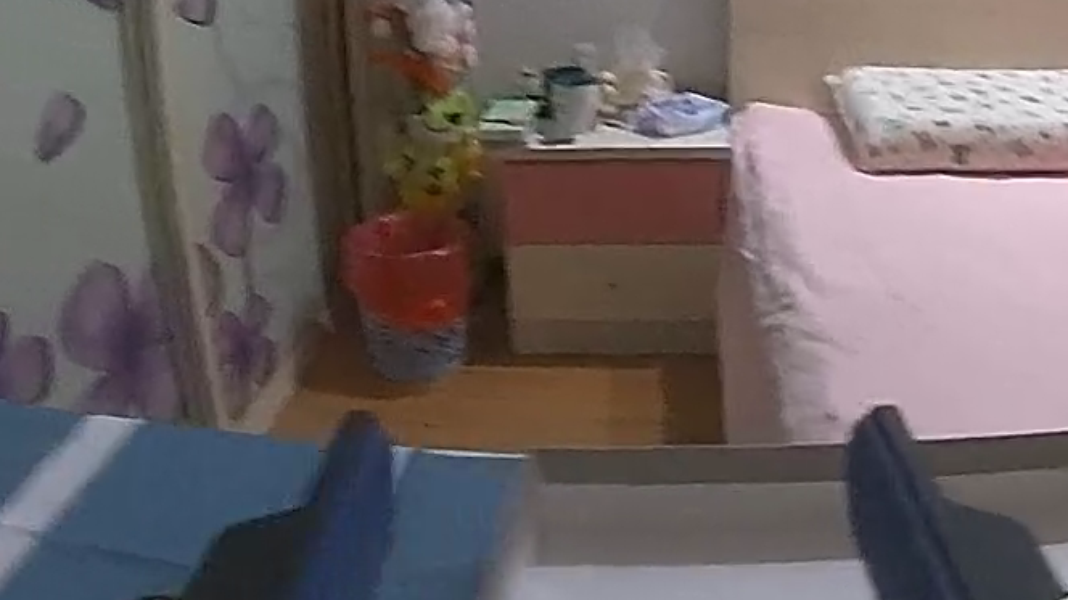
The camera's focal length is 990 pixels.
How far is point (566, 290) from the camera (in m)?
1.96
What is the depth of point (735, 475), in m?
0.33
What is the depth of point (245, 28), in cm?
168.3
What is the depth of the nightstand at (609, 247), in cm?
201.1
